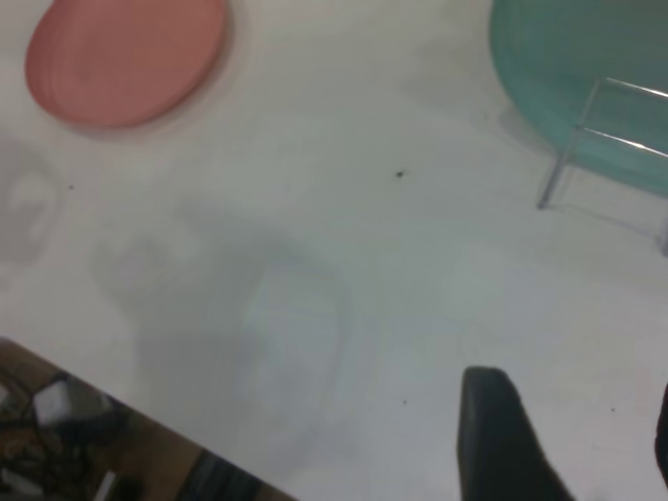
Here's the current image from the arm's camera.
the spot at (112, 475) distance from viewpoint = 1476 millimetres
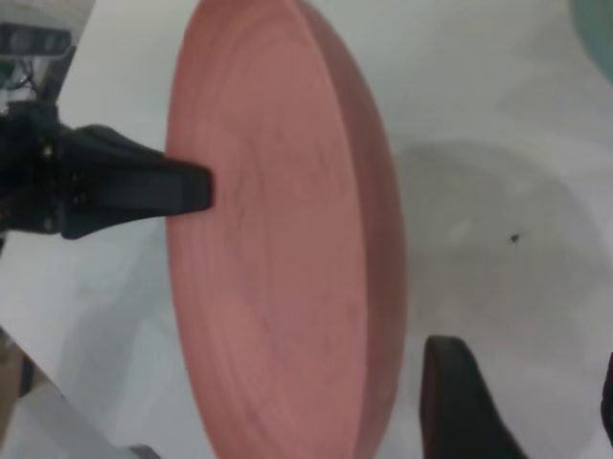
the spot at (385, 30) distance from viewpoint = 410 millimetres
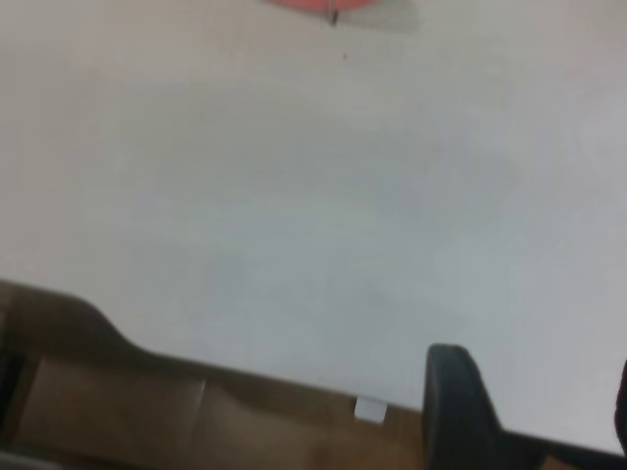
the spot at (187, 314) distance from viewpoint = 405 millimetres
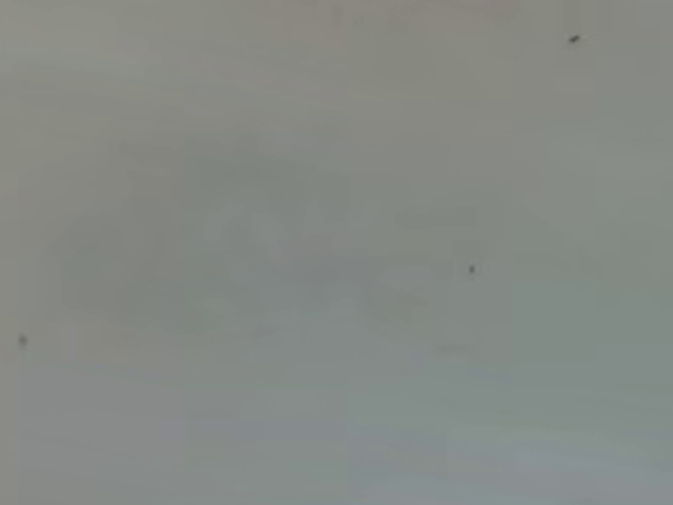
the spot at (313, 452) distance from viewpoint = 436 millimetres
